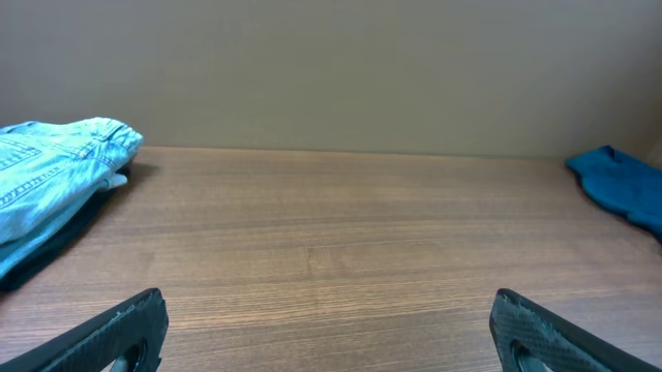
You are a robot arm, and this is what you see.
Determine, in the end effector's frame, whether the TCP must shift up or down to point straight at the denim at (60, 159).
Go down.
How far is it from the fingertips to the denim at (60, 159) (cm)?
42.8 cm, roughly.
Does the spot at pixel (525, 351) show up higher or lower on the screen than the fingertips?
The spot at pixel (525, 351) is lower in the image.
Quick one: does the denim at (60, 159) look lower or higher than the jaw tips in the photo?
In the photo, the denim at (60, 159) appears higher than the jaw tips.
